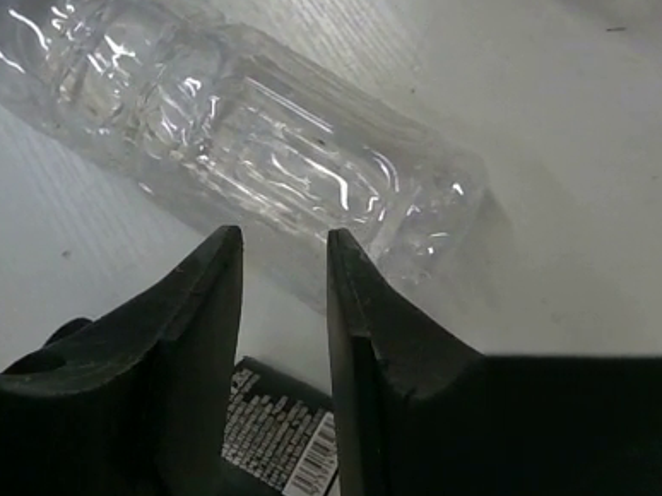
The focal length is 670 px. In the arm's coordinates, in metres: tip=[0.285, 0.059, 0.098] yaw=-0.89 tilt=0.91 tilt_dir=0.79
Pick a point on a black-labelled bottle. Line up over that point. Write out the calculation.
Black-labelled bottle: at (291, 445)
Going straight down, the gripper lands at: (327, 221)
Offset right in the picture ~ -0.004 m
Offset up in the picture ~ -0.060 m
Picture right, in the arm's axes = (cos(yaw), sin(yaw)) = (cos(-0.89), sin(-0.89)) = (0.629, -0.777)
Picture up, in the arm's axes = (-sin(yaw), cos(yaw)) = (0.777, 0.629)
Move = offset right * picture right + offset up * picture up = -0.004 * (0.629, -0.777) + (-0.060) * (0.777, 0.629) = (-0.049, -0.035) m
Target = tip + move = (0.285, 0.059) + (-0.049, -0.035) = (0.236, 0.024) m
Length of the move = sqrt((-0.049)**2 + (-0.035)**2) = 0.060 m
Lined up to begin with (within 0.02 m)? 0.060 >= 0.02, so no
